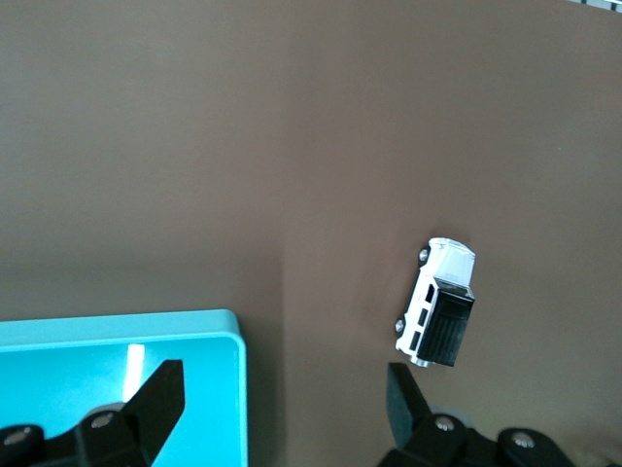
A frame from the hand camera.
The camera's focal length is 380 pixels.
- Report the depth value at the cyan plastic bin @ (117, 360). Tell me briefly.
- Estimated at 14.2 in.
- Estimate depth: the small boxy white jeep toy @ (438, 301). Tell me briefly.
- About 14.1 in from the camera.
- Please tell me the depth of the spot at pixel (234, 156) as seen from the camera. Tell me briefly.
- Roughly 14.5 in from the viewpoint.
